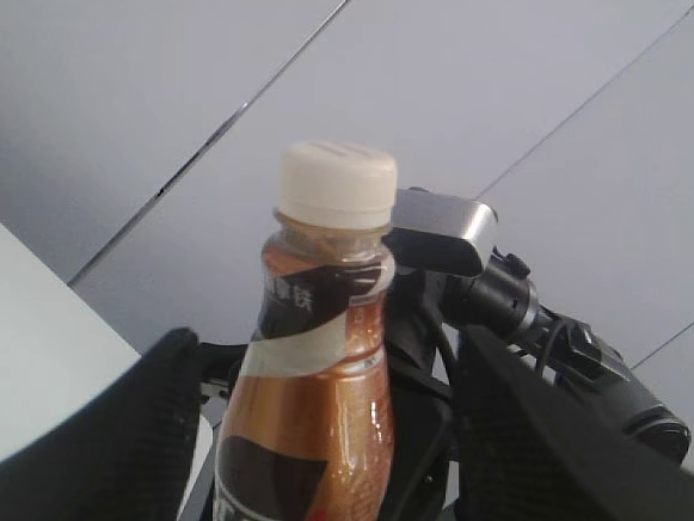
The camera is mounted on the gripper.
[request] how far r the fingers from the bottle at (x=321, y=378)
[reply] about 2.9 centimeters
